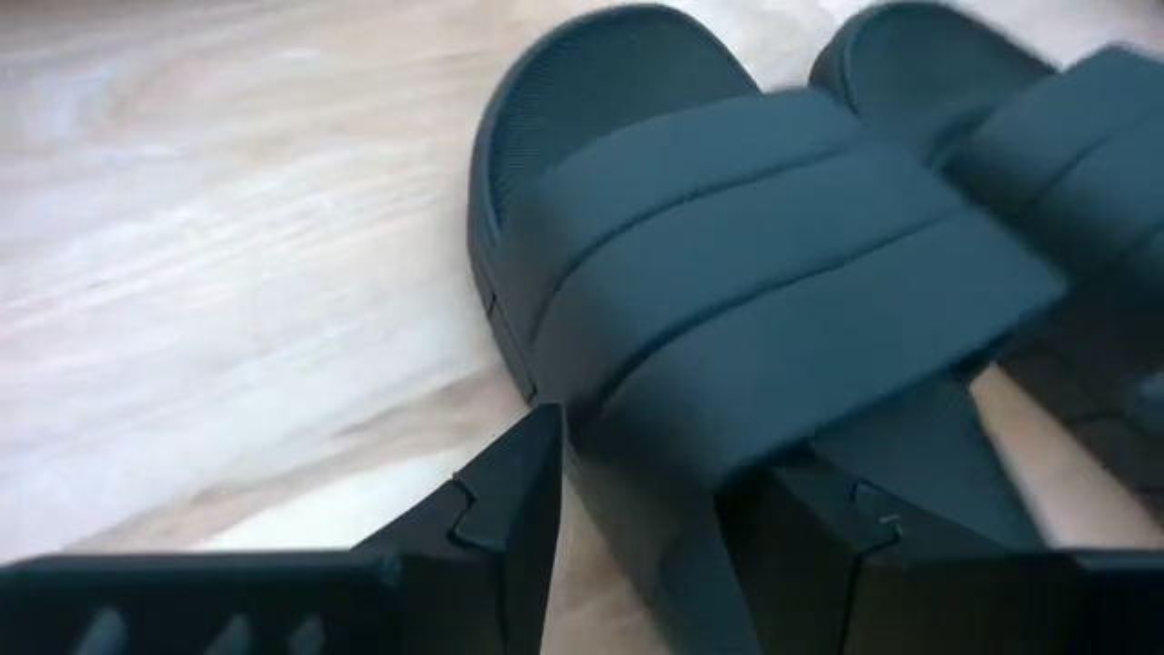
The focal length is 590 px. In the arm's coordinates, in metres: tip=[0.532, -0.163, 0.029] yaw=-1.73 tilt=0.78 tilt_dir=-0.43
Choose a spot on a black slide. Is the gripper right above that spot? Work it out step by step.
Black slide: pixel (728, 310)
Where the gripper would land: (641, 435)
Gap right in the image ≈ 0.008 m
Gap up in the image ≈ 0.015 m
Image right, in the arm's axes = (cos(yaw), sin(yaw)) = (cos(-1.73), sin(-1.73)) = (-0.159, -0.987)
Image up, in the arm's axes = (-sin(yaw), cos(yaw)) = (0.987, -0.159)
Move = gap right × image right + gap up × image up = 0.008 × (-0.159, -0.987) + 0.015 × (0.987, -0.159) = (0.014, -0.010) m
New position = tip + move = (0.532, -0.163) + (0.014, -0.010) = (0.546, -0.173) m
Distance to move = √(0.014² + (-0.010)²) = 0.017 m
Lined up (within 0.02 m)? 0.017 < 0.02, so yes
